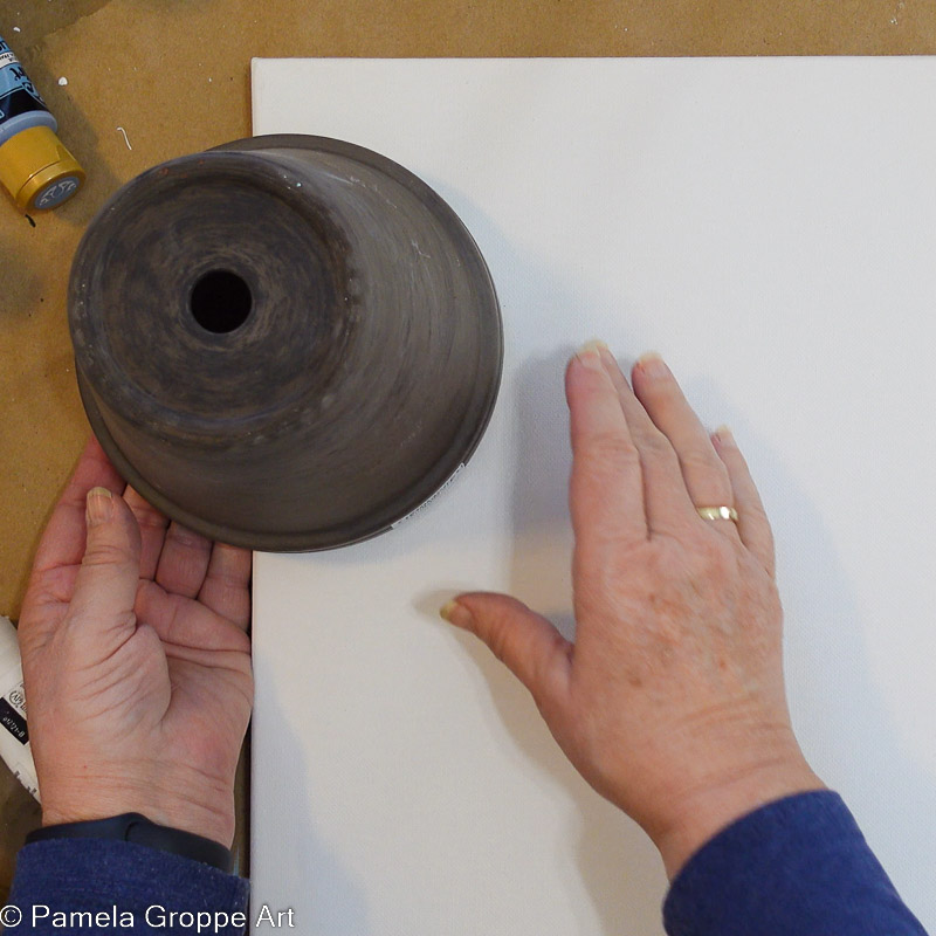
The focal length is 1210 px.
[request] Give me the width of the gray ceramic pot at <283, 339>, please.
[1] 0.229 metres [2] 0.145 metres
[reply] 2
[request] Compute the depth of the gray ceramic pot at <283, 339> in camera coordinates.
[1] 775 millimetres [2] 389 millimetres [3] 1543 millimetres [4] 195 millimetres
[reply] 2
